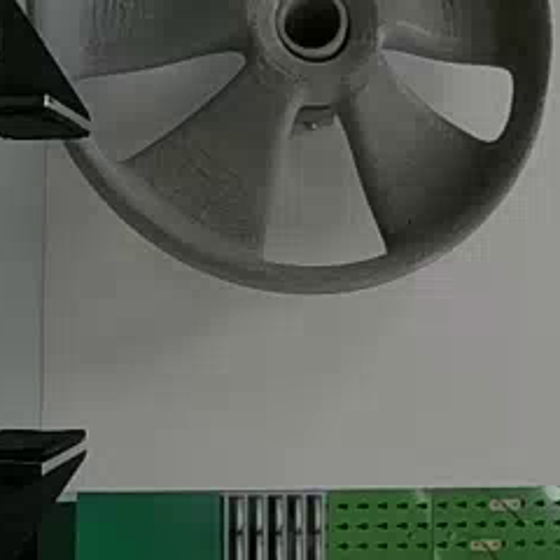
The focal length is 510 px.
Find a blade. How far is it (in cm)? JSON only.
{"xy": [211, 166], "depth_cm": 28.0}
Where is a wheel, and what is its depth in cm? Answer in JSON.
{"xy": [187, 192], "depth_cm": 27.9}
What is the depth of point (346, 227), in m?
0.382
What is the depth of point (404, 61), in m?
0.386
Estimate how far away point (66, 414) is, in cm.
37.2
